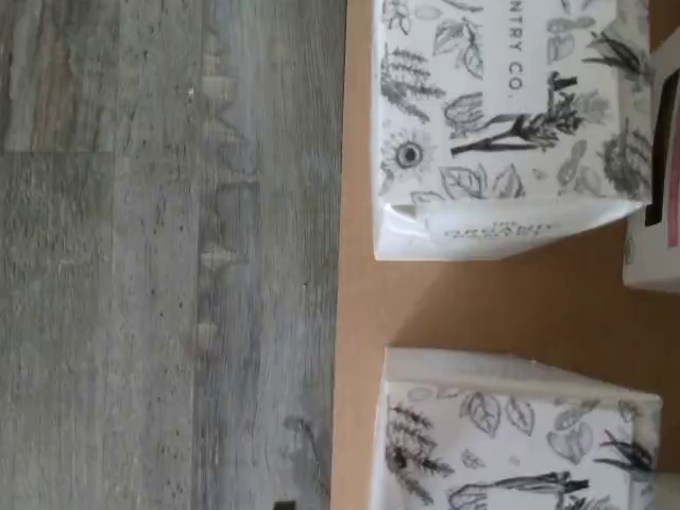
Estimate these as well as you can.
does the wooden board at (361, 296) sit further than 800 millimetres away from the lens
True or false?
false
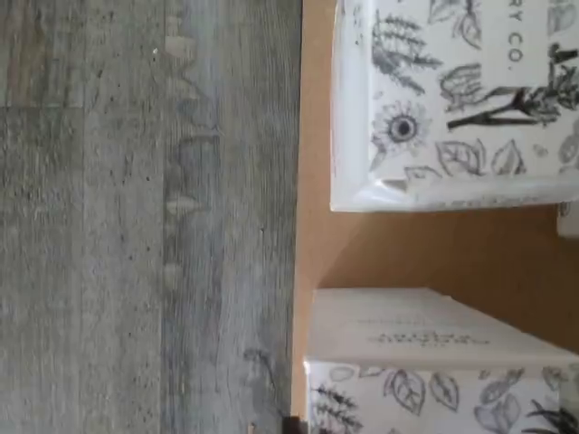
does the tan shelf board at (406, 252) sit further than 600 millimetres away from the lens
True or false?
false
